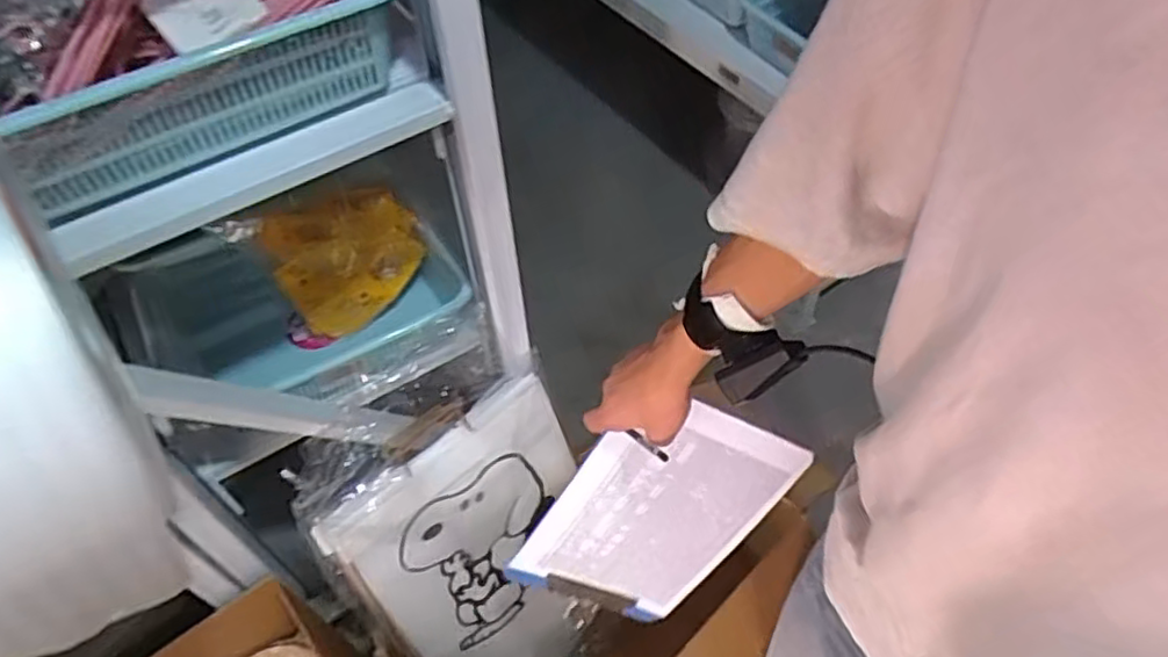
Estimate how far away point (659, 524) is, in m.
0.795
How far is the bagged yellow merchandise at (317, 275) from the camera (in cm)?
109.7
